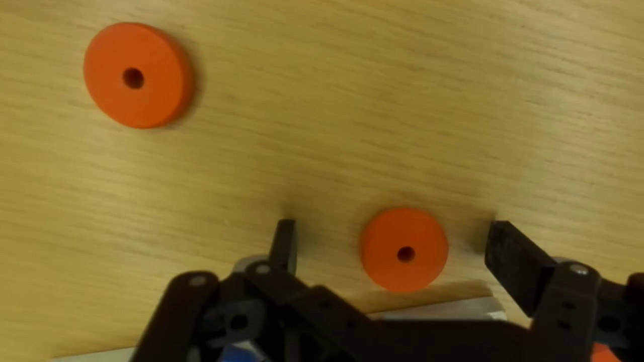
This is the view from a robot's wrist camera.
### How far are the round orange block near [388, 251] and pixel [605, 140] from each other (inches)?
3.9 inches

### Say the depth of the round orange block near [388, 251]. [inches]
6.1 inches

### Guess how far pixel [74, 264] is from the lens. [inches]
6.5 inches

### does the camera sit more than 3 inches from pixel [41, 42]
yes

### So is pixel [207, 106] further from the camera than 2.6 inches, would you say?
yes

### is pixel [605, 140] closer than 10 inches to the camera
yes

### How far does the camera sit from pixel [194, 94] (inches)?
5.6 inches

